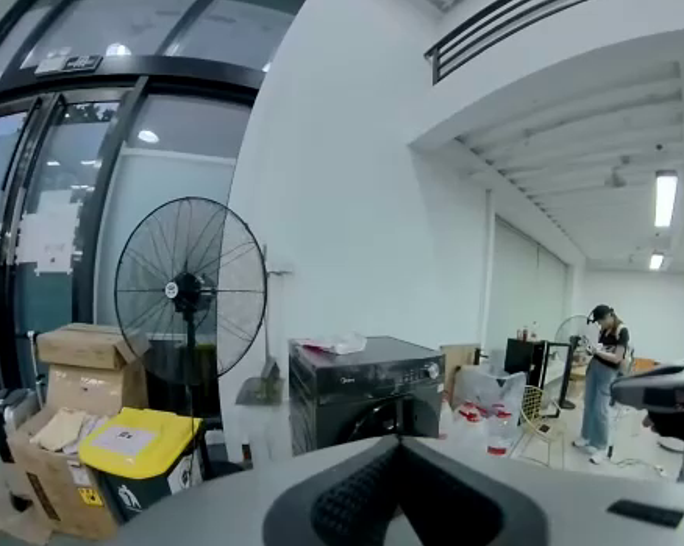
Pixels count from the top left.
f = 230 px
Estimate depth: the surface at [569, 153]. Answer in a sentence.

It's roughly 156 cm from the lens.

Q: distance between the surface at [609, 278] and the surface at [605, 253]? Tell me briefly.

69 cm or so.

Estimate how far from the lens the surface at [605, 253] is. Answer in a sentence.

The surface at [605, 253] sits about 329 cm away.

Are the camera and the surface at [406, 219] more than 100 cm apart? Return a boolean.

True

The surface at [609, 278] is how far from the camera? Tell me briefly.

Depth: 335 cm.

Determine the distance from the surface at [350, 414] to the surface at [406, 219]. Tell me briefly.

Around 155 cm.

So how far is the surface at [569, 153] from the surface at [520, 312]? Tell me briefly.

Roughly 228 cm.

The surface at [578, 312] vs the surface at [520, 312], which is nearer the lens? Answer in a sentence.

The closer one is the surface at [520, 312].

